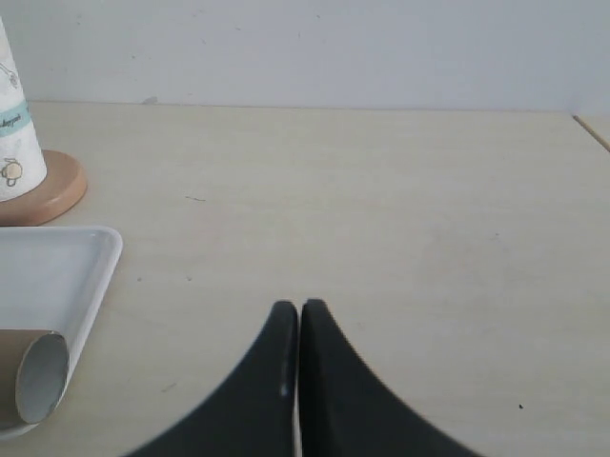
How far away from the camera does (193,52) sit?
62.7cm

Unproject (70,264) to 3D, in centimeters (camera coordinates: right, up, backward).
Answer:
(-19.3, -4.5, -39.2)

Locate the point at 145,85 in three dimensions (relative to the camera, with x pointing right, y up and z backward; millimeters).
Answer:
(-220, 173, -656)

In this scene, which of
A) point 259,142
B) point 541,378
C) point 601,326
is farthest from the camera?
point 259,142

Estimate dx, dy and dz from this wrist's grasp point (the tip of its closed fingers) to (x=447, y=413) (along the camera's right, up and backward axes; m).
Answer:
(0.088, -0.092, -0.167)

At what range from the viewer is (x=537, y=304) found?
36.3 cm

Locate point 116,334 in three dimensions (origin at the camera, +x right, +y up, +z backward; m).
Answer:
(-0.132, -0.088, -0.334)

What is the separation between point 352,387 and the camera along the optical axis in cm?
7.8

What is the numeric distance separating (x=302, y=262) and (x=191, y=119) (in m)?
0.331

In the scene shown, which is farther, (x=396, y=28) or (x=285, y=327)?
(x=396, y=28)

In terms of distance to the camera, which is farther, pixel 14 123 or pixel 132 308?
pixel 14 123

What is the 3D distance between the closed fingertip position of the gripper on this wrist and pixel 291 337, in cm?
2.6

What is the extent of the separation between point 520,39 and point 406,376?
49.4cm

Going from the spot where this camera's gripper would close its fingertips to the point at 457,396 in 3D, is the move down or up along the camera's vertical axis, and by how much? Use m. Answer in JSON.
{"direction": "down", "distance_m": 0.086}

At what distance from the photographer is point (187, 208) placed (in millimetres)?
465

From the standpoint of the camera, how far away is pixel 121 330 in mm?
337

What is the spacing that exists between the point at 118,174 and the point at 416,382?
0.376 meters

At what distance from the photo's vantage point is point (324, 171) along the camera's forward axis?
1.726ft

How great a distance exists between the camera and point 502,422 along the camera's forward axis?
28.3cm

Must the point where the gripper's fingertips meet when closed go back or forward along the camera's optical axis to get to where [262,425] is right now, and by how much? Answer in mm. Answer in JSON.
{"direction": "back", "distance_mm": 54}

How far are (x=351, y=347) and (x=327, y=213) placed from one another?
36.9 centimetres

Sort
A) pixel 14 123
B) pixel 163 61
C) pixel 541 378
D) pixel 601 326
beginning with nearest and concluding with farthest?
1. pixel 541 378
2. pixel 601 326
3. pixel 14 123
4. pixel 163 61

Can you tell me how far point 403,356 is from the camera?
1.053 ft

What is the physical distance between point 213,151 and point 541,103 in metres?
0.461

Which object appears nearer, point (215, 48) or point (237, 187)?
point (237, 187)

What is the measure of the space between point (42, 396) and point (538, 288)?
1.160ft

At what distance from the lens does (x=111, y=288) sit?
371 mm
